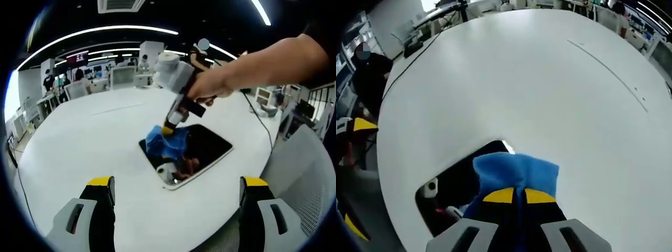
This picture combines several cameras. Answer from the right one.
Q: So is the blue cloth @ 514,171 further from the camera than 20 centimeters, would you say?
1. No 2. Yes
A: 1.
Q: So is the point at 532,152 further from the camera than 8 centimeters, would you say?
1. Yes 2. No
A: 1.
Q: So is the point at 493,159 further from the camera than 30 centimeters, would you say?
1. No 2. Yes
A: 1.
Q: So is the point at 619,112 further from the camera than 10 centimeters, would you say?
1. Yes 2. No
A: 1.
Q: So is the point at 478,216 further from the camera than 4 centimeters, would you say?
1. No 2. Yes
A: 2.
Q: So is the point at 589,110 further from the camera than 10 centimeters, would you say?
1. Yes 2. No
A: 1.
